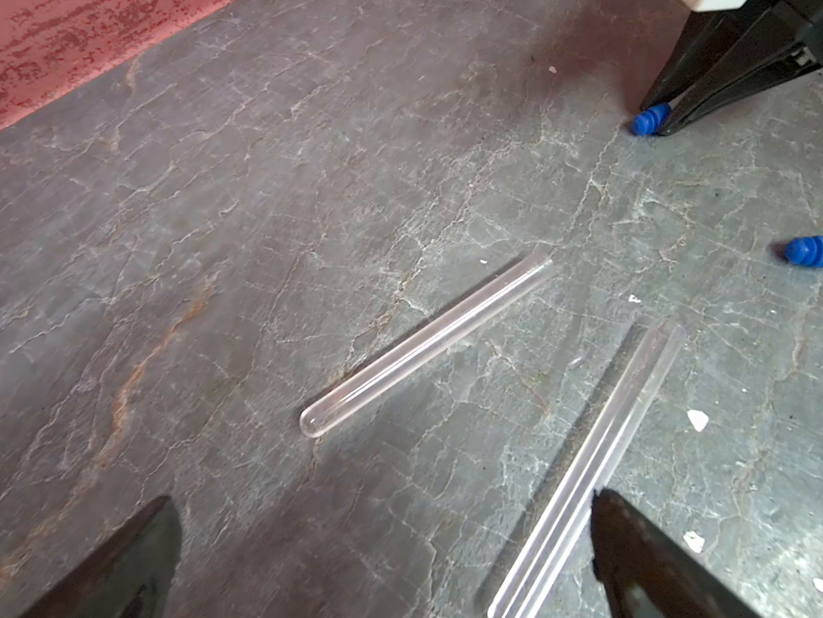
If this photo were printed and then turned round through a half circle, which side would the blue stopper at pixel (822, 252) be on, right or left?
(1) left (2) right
(1)
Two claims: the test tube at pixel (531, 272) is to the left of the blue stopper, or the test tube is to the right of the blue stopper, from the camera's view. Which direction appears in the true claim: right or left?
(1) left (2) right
(1)
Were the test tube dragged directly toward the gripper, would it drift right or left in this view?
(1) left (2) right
(1)
